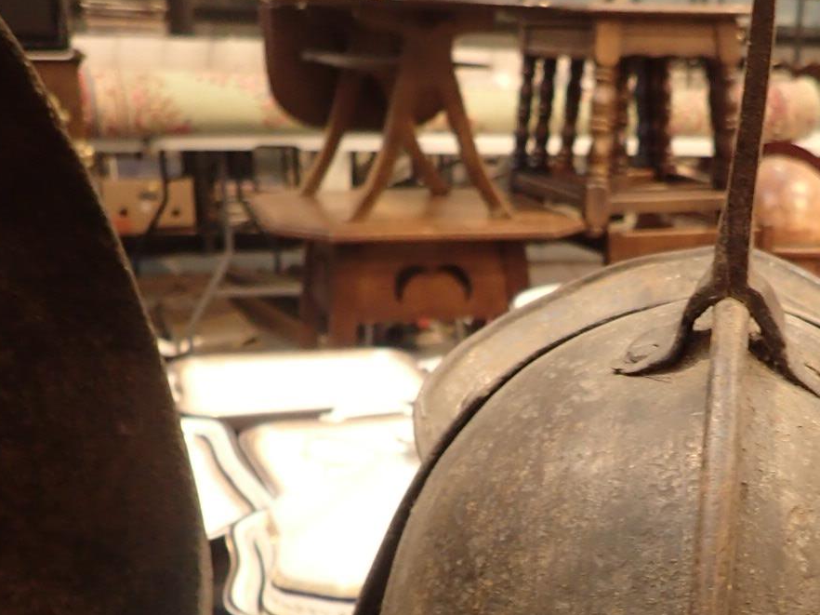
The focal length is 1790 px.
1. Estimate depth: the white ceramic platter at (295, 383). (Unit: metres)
The white ceramic platter at (295, 383) sits about 1.832 m away.
